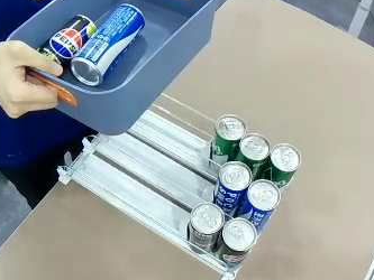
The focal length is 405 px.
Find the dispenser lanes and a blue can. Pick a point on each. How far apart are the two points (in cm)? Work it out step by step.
Dispenser lanes: pixel (134, 166), depth ≈ 78.3 cm
Blue can: pixel (108, 26), depth ≈ 54.0 cm
Offset across the image ≈ 19.4 cm
Depth offset = 78.3 − 54.0 = 24.3 cm
Straight-line distance = √(offset across the image² + depth offset²) = √(19.4² + 24.3²) = 31.1 cm
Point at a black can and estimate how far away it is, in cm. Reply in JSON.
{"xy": [73, 35], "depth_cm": 53.5}
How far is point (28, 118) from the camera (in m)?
0.75
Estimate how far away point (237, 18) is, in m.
0.97
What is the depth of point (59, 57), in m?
0.54
